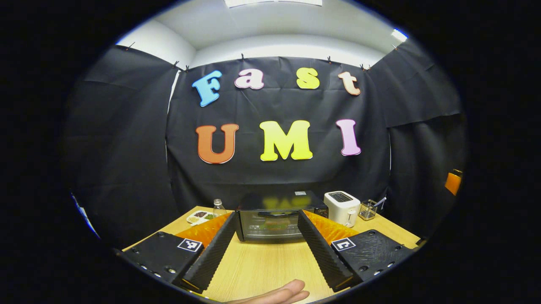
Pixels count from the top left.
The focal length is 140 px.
What's the camera's distance to the surface at (183, 90)? No need to be exact. Answer: That's 82 cm.
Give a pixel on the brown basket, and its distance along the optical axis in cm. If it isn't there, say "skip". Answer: skip
Camera-to-surface at (273, 85) range? No need to be exact. Answer: 89 cm or so.
Could you estimate how far the oven is from the camera? No need to be exact. If it isn't there, say "skip". Answer: It's 40 cm away.
Of the two, the surface at (192, 145) and the white toaster, which is closest to the camera? If it isn't there, say "skip". Answer: I'd say the white toaster.
